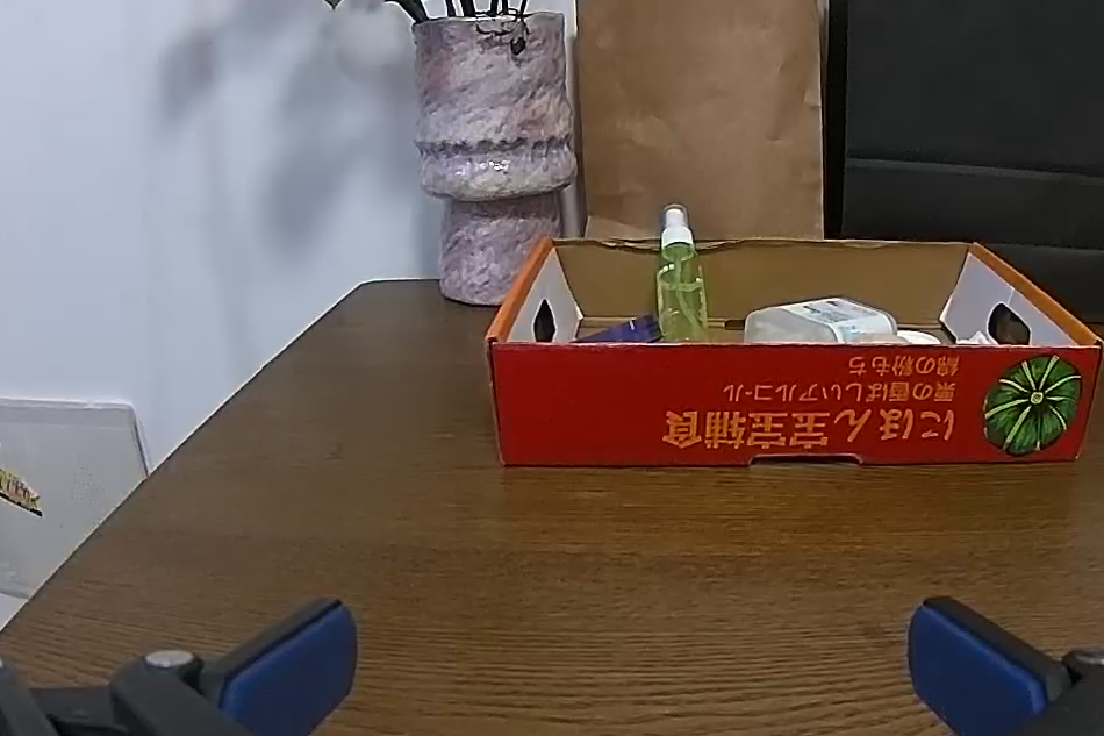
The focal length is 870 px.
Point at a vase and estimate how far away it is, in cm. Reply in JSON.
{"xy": [496, 128], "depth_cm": 64.7}
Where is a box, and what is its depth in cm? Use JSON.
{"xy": [722, 400], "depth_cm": 43.8}
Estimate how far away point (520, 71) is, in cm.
63.8
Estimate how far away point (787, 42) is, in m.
0.67
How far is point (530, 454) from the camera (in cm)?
45.6
